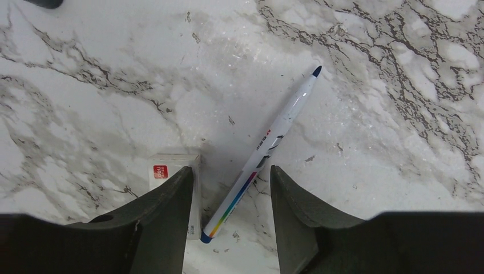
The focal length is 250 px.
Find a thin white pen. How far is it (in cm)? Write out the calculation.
Position in the image: (279, 128)
Opposite edges: (201, 241), (321, 67)
Apparent size = √((321 − 201)² + (241 − 67)²) = 211 px
Actual size ≈ 13.6 cm
Depth = focal length × actual size ÷ apparent size = 250 × 13.6 ÷ 211 = 16.1 cm
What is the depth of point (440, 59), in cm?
13.8
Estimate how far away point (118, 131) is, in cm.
16.5
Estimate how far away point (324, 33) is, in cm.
14.1
